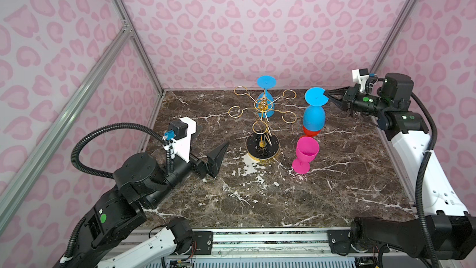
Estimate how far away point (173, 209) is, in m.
0.826
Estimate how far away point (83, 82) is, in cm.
71.1
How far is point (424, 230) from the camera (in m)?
0.371
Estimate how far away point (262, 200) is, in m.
0.845
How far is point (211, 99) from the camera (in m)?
1.186
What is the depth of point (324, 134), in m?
1.033
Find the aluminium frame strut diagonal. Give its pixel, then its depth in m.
(37, 158), 0.532 m
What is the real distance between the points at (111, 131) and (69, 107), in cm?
43.5
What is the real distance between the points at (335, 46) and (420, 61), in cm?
35.3
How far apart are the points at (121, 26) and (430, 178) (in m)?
1.145
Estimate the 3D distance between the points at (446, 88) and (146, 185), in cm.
97.8
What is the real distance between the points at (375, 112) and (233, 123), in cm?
65.7
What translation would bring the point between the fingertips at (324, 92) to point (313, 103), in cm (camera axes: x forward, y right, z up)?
-0.9, -3.9, -3.5
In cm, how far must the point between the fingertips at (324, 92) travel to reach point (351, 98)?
10.8
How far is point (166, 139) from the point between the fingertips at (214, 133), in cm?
15.4
